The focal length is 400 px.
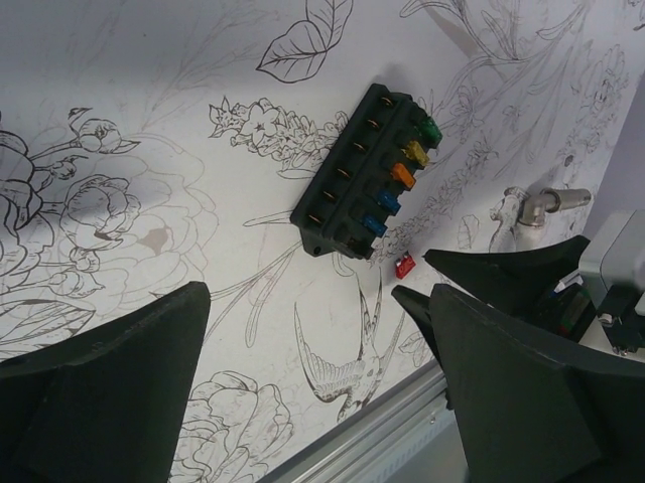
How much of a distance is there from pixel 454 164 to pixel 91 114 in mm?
254

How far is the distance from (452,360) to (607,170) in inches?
25.91

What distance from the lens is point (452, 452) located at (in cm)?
61.9

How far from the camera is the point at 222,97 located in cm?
17.3

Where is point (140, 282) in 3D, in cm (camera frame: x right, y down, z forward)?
(-8.4, 1.8, 18.2)

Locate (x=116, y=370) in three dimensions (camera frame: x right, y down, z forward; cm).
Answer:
(-4.4, 2.7, 8.4)

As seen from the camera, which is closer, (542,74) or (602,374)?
(602,374)

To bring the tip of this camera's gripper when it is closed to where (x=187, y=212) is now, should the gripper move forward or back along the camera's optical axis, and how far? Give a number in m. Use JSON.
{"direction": "forward", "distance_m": 0.034}

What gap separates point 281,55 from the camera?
0.184 meters

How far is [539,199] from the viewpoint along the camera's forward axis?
419mm

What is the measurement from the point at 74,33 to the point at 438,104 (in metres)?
0.217

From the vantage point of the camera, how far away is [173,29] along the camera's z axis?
15.1 centimetres

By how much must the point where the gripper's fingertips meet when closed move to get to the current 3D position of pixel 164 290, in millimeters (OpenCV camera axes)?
(-71, 5, 42)

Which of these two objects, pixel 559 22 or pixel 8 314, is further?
pixel 559 22

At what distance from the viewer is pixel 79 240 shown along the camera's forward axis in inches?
6.22

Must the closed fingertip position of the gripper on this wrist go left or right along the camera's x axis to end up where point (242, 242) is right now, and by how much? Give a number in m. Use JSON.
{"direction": "left", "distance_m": 0.037}

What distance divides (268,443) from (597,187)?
0.589 meters

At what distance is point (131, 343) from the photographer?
91 mm

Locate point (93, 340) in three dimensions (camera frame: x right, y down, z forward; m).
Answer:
(-0.052, 0.022, 0.089)

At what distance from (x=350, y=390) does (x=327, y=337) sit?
8.3 cm

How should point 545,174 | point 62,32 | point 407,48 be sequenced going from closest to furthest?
point 62,32, point 407,48, point 545,174

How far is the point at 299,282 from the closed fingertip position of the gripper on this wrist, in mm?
102

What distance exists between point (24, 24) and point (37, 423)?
0.126 m

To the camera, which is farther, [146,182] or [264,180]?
[264,180]

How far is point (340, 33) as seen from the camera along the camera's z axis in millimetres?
199

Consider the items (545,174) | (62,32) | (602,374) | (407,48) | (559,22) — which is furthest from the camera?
(545,174)

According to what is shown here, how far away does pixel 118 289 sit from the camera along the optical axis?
0.176 meters
